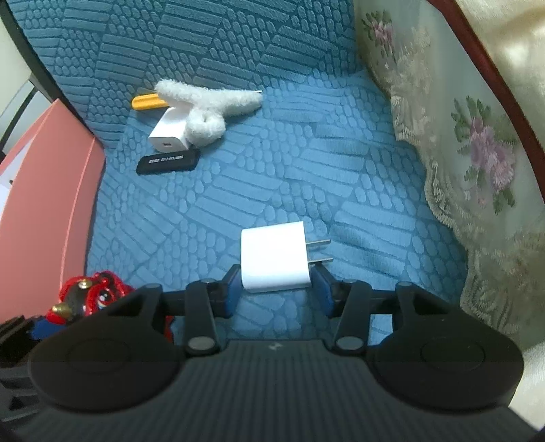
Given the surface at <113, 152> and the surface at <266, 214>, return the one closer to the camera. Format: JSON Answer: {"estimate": "surface at <266, 214>"}
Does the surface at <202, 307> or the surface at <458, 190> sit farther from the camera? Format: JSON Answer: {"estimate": "surface at <458, 190>"}
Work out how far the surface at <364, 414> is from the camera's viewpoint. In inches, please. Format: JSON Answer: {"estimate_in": 1.3}
